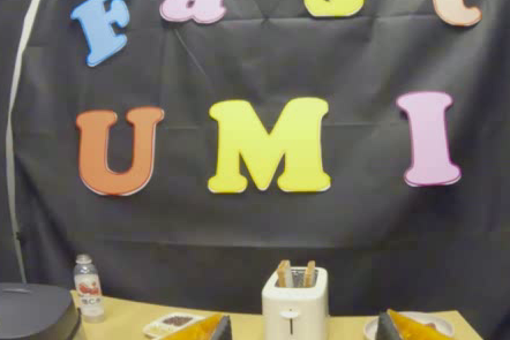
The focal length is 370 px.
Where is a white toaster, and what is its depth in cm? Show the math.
Position in the image: (294, 307)
Edges: (262, 311), (327, 311)
Size in the image = 327 − 262 = 65 px
True size ≈ 13.0 cm
Depth = focal length × true size / size in the image = 370 × 13.0 / 65 = 74.0 cm
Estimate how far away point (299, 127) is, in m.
1.07
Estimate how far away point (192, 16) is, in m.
1.10
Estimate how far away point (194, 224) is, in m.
1.05
